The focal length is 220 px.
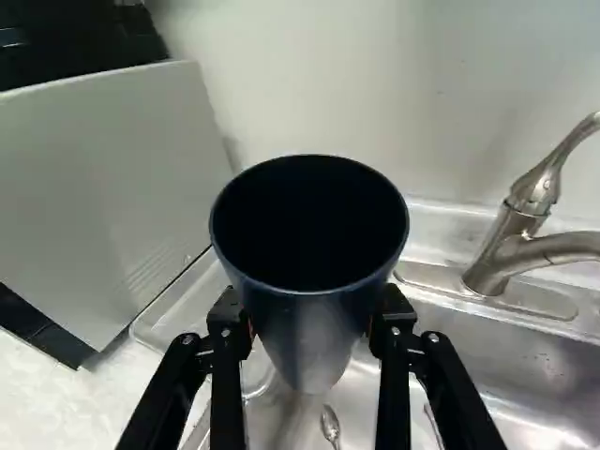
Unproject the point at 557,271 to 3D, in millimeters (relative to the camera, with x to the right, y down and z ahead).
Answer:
(419, 62, 367)

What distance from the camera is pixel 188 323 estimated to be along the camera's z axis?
35.3 centimetres

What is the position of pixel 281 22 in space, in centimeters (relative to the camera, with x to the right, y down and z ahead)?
(-4.1, -32.0, 33.3)

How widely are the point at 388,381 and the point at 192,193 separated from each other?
38.7cm

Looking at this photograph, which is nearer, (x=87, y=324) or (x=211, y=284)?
(x=87, y=324)

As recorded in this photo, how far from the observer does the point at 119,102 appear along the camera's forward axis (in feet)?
0.86

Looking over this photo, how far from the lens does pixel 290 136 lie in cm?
44.1

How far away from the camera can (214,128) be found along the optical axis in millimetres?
398

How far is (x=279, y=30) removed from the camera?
0.34 meters

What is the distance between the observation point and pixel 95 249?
270mm

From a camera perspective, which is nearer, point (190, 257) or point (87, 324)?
point (87, 324)

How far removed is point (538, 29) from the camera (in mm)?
243

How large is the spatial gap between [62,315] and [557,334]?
0.64 m

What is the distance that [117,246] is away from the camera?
0.29 meters

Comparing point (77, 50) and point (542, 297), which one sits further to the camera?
point (542, 297)

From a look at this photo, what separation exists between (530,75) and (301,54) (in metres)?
0.31

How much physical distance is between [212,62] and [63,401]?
57.2 centimetres

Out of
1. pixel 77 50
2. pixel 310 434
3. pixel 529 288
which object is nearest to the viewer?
pixel 77 50

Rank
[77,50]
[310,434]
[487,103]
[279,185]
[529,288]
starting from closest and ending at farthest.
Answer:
[279,185] → [77,50] → [487,103] → [529,288] → [310,434]

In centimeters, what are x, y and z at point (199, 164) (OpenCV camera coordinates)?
(-18.6, -12.0, 38.1)

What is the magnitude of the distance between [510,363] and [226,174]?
0.60 m

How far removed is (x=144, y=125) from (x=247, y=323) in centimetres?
31.0

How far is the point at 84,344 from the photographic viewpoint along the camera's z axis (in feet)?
0.92
